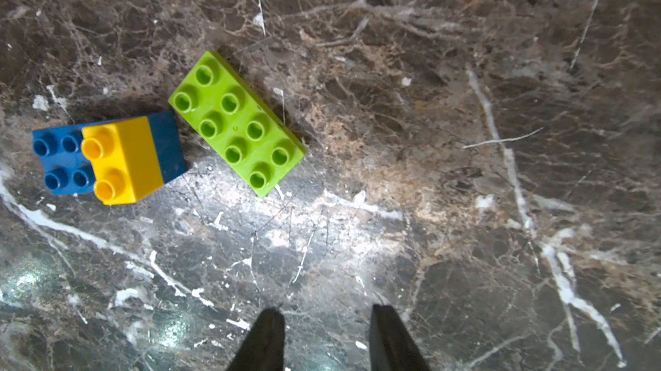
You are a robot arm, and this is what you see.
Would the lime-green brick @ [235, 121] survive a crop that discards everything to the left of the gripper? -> No.
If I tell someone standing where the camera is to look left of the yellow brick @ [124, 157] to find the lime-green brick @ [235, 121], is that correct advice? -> No.
